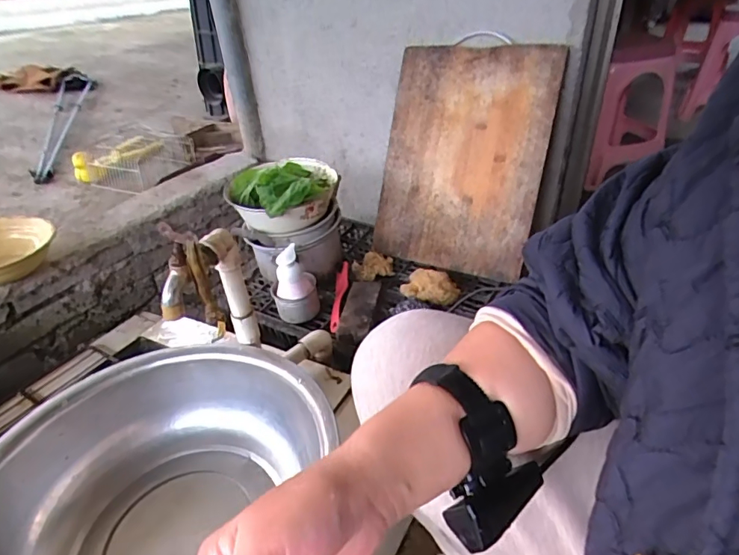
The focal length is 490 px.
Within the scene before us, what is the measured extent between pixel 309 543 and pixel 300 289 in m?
0.611

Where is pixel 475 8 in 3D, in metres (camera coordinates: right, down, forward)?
(0.172, -0.435, 0.790)

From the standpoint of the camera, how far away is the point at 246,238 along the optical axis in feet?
2.827

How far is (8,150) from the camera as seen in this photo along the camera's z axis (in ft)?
4.205

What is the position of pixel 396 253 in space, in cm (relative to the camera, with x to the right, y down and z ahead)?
(5.3, -4.8, 96.5)

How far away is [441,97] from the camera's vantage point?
87.1 cm

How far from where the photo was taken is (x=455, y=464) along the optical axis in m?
0.289

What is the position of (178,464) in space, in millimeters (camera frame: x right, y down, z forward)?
(-242, 238, 619)

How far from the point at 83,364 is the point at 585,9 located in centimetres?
97.3

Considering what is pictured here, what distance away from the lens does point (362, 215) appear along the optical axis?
122.6 cm

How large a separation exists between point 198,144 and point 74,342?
26.91 inches

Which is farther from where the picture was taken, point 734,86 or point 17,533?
point 17,533

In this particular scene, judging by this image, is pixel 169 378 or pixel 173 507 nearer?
pixel 173 507

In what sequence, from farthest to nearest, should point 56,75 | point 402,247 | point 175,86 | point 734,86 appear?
point 175,86 > point 56,75 > point 402,247 > point 734,86

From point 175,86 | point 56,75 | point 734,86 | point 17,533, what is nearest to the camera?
point 734,86

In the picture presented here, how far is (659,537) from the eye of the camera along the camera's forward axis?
0.178m

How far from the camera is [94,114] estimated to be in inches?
65.47

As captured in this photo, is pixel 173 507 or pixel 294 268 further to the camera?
pixel 294 268

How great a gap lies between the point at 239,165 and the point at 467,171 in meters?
0.633

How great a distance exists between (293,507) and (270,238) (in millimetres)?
664

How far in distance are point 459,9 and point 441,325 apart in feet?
1.985

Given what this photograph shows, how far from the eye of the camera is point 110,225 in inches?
38.91

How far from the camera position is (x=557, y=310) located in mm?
294
